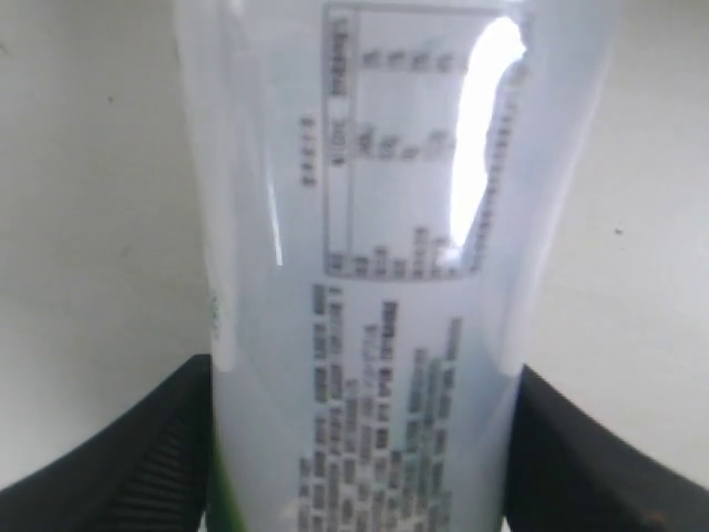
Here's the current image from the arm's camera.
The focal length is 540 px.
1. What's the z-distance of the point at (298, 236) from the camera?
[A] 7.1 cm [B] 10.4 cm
[A] 7.1 cm
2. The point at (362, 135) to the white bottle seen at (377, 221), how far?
1.1 cm.
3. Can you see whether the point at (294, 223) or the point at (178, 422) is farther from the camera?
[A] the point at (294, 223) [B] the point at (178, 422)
[B] the point at (178, 422)
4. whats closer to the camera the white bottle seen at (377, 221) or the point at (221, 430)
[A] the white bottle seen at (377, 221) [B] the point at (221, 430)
[A] the white bottle seen at (377, 221)
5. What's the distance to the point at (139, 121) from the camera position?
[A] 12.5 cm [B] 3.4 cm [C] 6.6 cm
[A] 12.5 cm
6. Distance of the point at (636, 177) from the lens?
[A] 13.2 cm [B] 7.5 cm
[A] 13.2 cm
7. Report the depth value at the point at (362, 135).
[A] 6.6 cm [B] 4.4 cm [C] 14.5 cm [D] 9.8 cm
[A] 6.6 cm
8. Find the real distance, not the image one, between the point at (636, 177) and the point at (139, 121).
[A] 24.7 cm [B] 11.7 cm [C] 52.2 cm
[B] 11.7 cm
